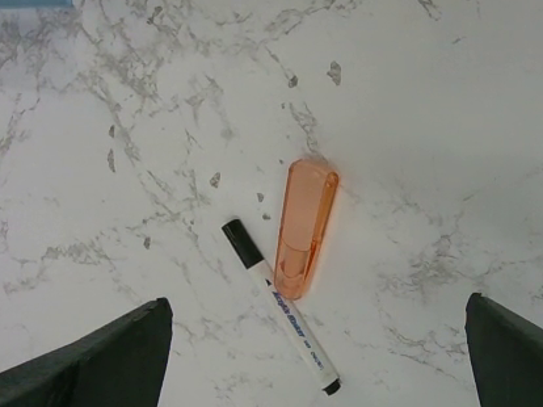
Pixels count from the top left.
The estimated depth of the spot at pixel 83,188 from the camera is 397 millimetres.
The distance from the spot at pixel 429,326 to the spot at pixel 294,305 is 85 millimetres.
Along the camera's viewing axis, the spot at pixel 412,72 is 239 millimetres out.
